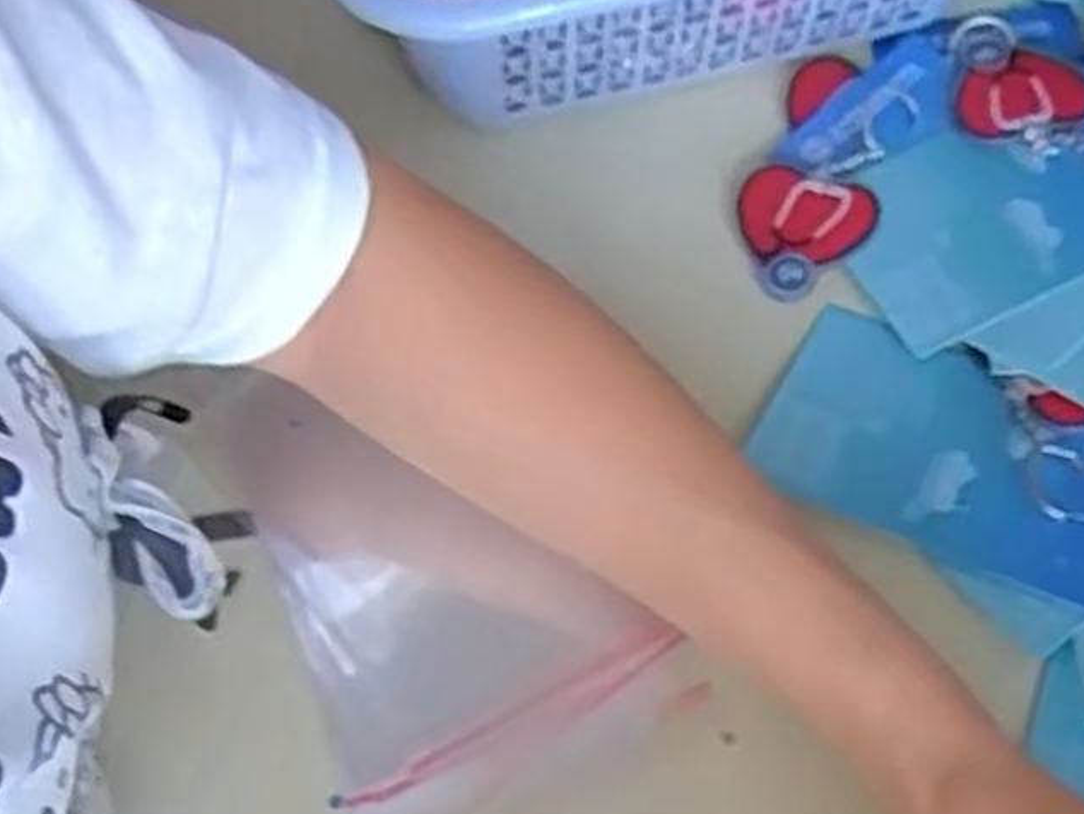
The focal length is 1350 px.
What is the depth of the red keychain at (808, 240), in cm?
48.1
